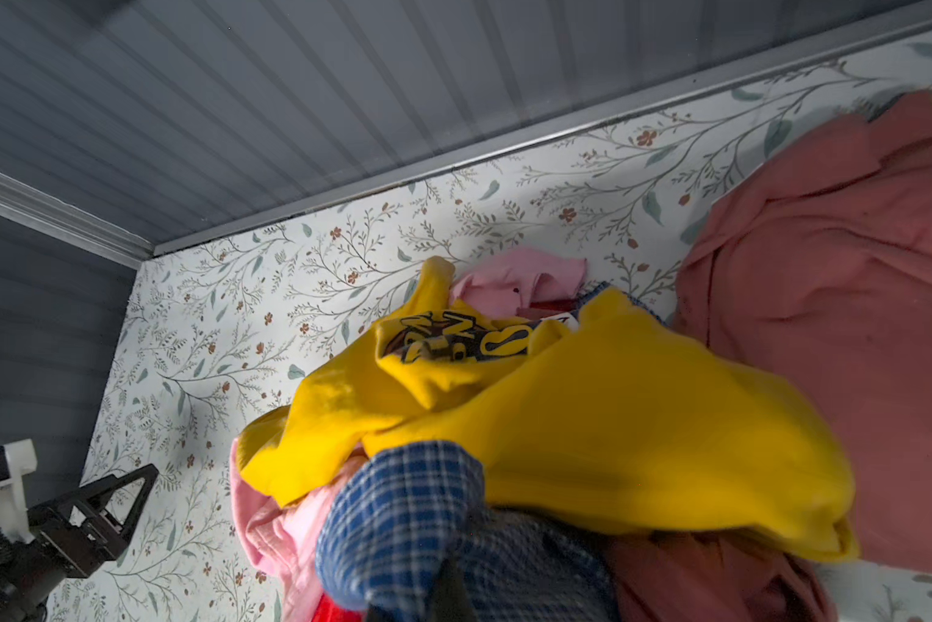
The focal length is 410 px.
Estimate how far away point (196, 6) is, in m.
0.372
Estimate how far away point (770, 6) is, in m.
0.336
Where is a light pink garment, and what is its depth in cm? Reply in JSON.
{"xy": [521, 277], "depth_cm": 37.9}
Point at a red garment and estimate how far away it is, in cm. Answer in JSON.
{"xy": [826, 285], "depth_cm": 25.5}
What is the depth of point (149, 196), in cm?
66.8
